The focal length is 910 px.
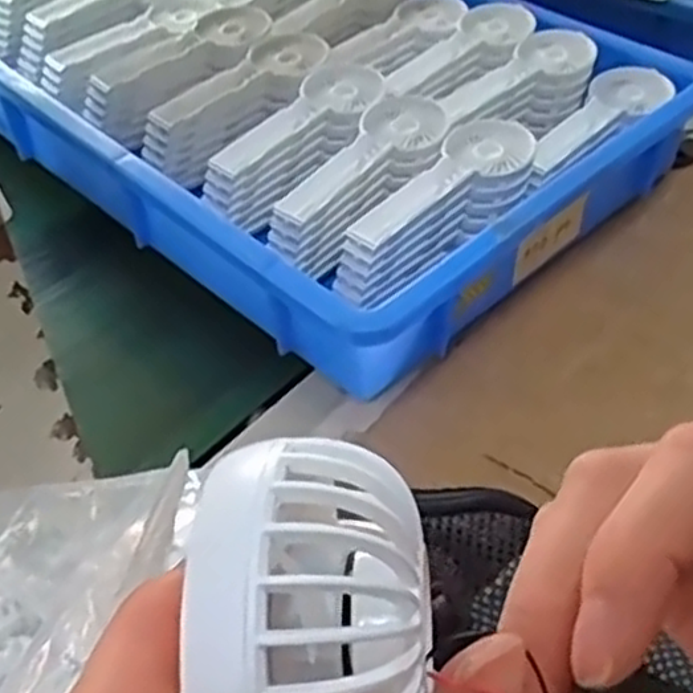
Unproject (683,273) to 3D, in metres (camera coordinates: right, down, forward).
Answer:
(0.224, -0.049, 0.591)

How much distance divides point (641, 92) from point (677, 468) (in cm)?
54.5

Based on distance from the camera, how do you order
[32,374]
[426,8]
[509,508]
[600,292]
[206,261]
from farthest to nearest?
[426,8] → [600,292] → [206,261] → [509,508] → [32,374]

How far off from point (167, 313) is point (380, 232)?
0.680 ft

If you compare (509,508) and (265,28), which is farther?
(265,28)

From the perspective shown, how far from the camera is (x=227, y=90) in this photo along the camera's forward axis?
2.064 feet

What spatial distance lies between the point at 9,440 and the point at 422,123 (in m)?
0.369

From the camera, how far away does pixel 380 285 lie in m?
0.533

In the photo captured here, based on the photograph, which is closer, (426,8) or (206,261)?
(206,261)

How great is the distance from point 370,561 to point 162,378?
0.517 metres

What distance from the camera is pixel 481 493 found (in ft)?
1.174

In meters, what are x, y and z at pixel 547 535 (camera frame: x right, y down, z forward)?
(0.036, 0.034, 0.161)

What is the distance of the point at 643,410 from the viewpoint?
514 millimetres

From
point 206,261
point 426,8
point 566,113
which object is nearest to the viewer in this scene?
point 206,261

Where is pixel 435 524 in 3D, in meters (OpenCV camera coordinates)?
(0.035, 0.069, 0.350)

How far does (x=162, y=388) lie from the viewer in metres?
0.632

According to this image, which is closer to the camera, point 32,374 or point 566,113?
point 32,374

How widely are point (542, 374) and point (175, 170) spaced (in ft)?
0.921

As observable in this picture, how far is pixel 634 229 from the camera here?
0.622 meters

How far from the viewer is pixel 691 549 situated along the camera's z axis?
138 millimetres

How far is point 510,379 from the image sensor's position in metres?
0.532

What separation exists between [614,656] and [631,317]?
45.7cm

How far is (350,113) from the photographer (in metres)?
0.607
